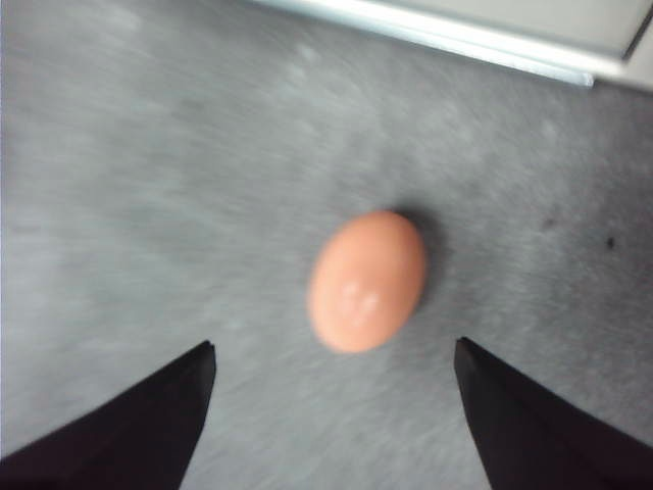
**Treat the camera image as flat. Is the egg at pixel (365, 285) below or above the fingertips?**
Above

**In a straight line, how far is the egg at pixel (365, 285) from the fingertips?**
Around 5.3 cm

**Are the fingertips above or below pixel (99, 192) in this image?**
Below

